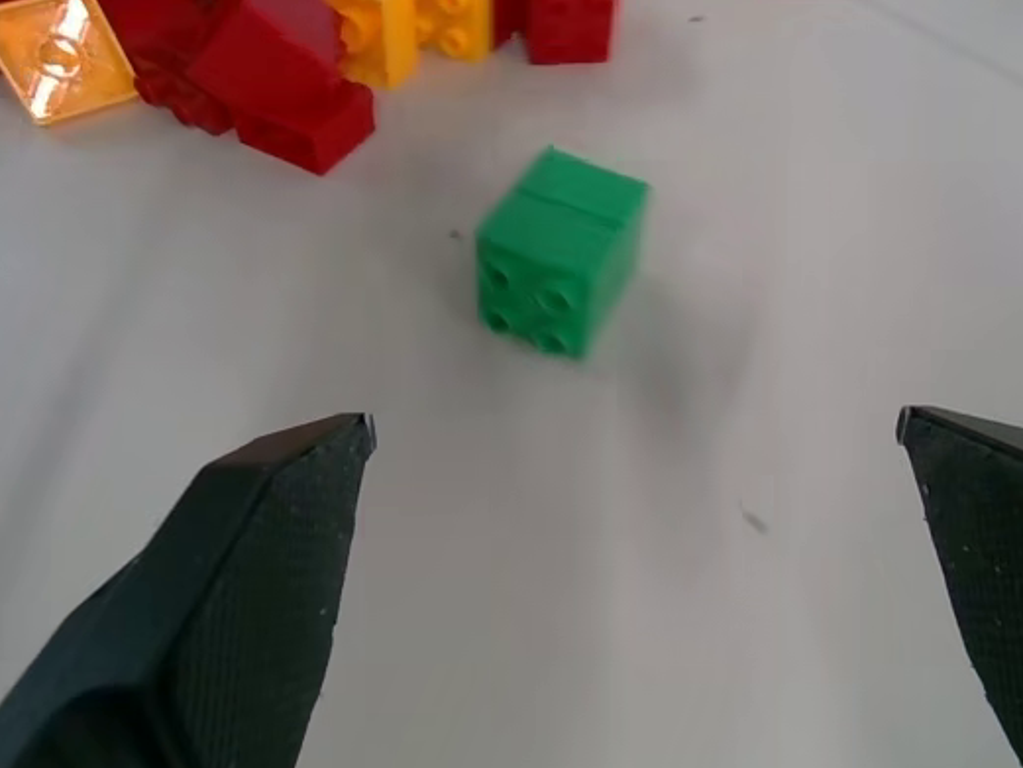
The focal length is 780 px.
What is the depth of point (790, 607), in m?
0.165
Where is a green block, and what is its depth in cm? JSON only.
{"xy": [558, 244], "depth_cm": 18.5}
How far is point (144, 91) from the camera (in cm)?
23.1
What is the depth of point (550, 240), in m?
0.185
